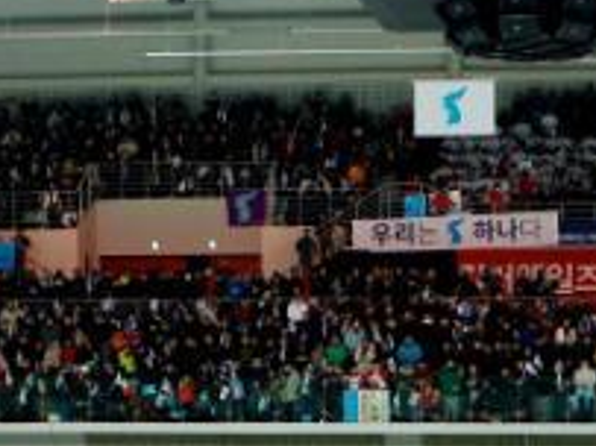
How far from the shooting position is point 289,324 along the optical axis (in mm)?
27838

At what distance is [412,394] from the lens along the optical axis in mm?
24825

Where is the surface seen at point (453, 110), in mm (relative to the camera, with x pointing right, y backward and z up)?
(1964, -19607, 1435)

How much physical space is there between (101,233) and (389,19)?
27036 mm

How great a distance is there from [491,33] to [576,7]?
32 centimetres

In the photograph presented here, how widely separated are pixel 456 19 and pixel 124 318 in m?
23.5

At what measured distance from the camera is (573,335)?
1025 inches

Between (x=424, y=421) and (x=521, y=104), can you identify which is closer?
(x=424, y=421)

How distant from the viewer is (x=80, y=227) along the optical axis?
1269 inches

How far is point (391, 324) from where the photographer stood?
27.4m

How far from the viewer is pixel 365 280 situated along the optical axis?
2919cm

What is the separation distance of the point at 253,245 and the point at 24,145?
5917 mm

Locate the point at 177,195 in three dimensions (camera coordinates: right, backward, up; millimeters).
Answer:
(-2428, -32725, 553)

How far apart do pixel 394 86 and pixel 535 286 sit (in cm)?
760

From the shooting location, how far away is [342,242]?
30517 mm

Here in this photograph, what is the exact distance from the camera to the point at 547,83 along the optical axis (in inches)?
1340

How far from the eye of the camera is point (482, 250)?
1185 inches

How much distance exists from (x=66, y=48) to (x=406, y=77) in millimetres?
8123

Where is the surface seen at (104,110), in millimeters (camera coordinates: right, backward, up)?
(-4188, -35444, 2456)

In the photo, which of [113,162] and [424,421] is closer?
[424,421]
